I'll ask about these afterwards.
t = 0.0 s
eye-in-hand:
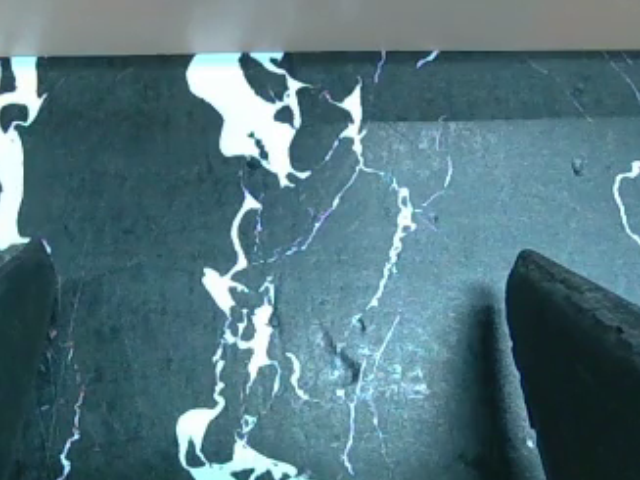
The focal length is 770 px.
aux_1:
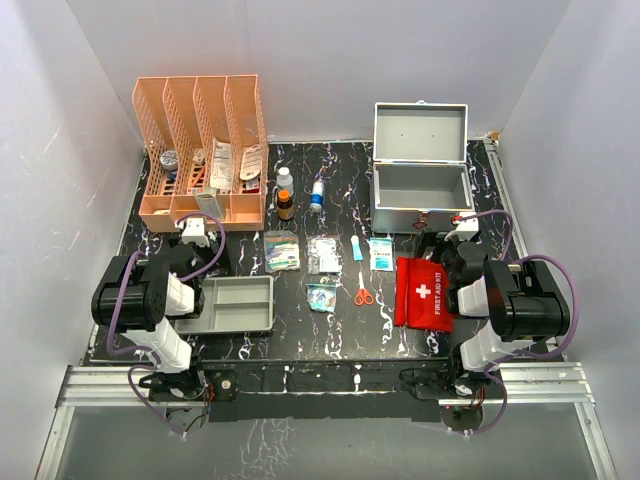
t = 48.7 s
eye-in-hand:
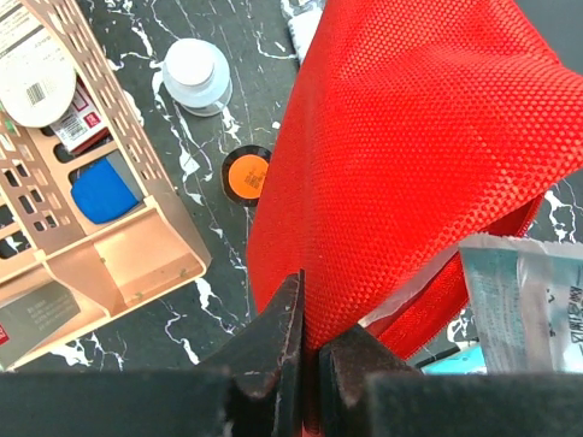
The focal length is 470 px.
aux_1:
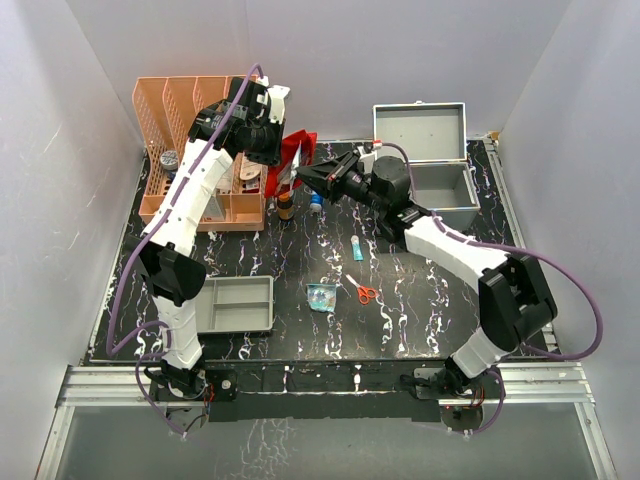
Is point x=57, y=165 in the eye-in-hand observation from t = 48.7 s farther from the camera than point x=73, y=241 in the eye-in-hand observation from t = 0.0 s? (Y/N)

Y.

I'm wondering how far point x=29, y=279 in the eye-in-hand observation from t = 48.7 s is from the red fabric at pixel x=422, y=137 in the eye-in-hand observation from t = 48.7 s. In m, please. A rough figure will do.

0.38 metres.

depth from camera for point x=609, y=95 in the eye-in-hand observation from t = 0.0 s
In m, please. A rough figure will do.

0.18 metres.

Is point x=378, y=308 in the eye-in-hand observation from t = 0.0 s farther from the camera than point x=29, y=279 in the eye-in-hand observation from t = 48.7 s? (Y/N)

N.

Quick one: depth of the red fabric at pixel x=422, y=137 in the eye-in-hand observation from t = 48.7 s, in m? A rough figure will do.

0.10 metres.

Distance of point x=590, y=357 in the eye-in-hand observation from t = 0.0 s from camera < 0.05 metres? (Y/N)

N.

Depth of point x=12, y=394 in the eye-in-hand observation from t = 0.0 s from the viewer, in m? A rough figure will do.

0.13 metres.

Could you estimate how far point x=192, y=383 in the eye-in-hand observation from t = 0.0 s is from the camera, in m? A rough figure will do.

0.15 metres.

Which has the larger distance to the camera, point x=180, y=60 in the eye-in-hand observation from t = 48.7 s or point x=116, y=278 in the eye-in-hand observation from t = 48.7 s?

Point x=116, y=278 in the eye-in-hand observation from t = 48.7 s.

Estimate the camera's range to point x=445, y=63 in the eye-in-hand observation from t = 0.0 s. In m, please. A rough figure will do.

0.18 metres.

